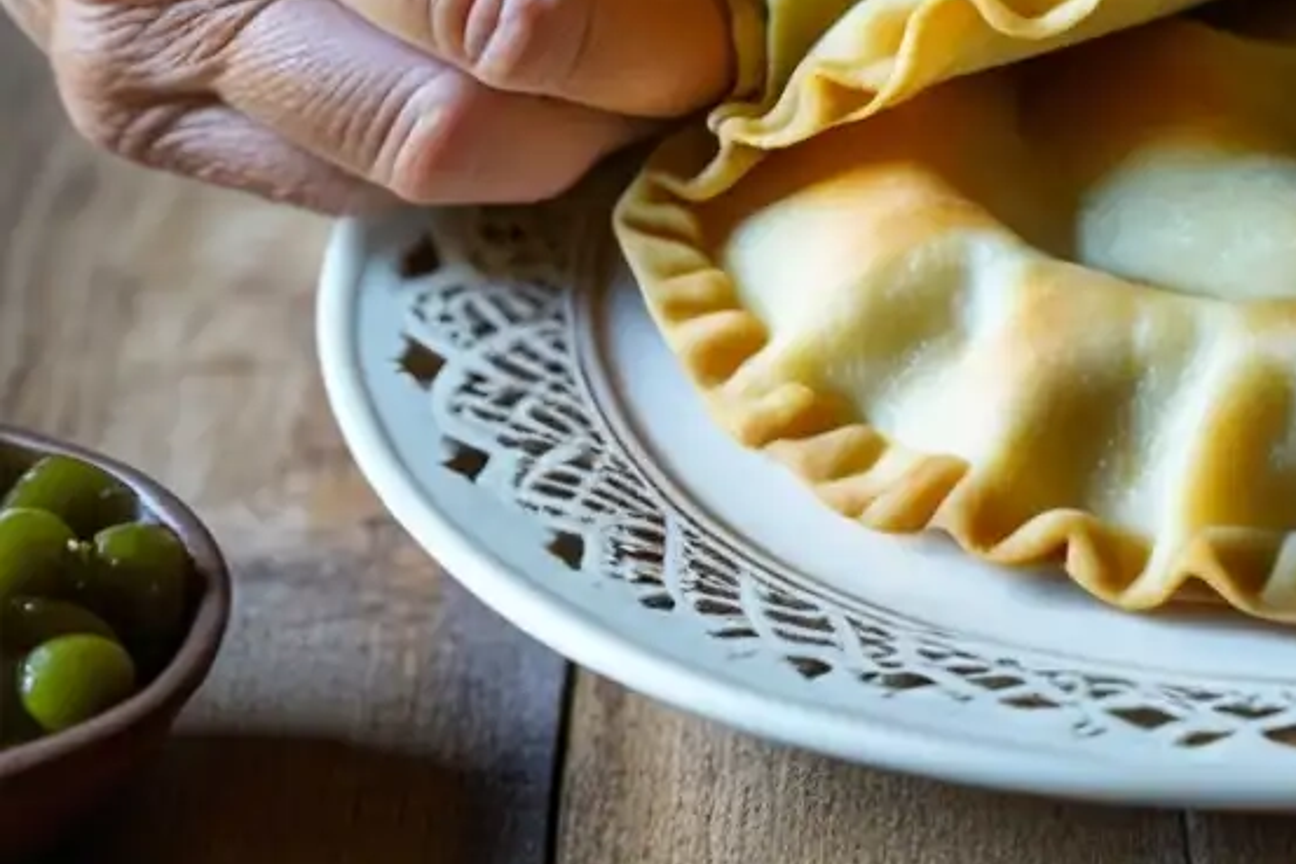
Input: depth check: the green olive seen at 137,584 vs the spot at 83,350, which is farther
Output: spot at 83,350
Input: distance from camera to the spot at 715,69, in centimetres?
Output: 61.2
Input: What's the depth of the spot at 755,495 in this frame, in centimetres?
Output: 58.0
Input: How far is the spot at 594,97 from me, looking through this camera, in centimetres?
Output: 60.5
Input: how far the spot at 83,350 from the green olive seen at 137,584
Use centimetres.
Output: 12.0
